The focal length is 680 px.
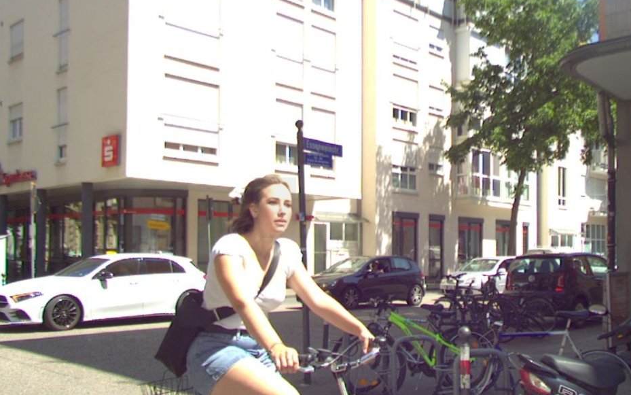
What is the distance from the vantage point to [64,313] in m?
12.5

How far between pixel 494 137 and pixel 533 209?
8.74 metres

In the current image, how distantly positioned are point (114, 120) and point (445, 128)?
55.3 ft

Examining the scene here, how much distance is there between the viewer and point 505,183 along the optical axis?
33.5 meters

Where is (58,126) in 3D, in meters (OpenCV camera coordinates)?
(-7.79, -2.10, 21.65)

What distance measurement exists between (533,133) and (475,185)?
3.93m

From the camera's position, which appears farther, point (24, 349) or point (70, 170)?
point (70, 170)

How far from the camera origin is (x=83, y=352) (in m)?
10.1

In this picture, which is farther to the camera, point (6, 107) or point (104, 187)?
point (6, 107)

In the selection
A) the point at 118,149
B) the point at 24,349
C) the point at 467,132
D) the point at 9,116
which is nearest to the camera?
the point at 24,349

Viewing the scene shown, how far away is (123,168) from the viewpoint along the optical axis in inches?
733

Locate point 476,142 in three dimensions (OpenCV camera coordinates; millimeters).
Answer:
(6964, -2289, 28752)

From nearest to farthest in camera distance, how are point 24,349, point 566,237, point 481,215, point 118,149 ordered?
point 24,349
point 118,149
point 481,215
point 566,237

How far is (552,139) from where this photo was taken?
25.7 m

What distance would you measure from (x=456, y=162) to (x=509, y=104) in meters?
3.24

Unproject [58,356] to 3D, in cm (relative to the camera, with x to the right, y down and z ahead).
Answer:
(-355, 216, 965)

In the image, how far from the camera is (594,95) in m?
26.8

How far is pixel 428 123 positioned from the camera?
99.8ft

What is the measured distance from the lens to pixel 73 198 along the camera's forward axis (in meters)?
24.3

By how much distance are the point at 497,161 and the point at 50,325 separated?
25.1m

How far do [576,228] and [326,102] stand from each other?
22615 millimetres

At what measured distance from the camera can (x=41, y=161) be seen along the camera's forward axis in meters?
22.3

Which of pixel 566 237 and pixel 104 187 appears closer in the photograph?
pixel 104 187
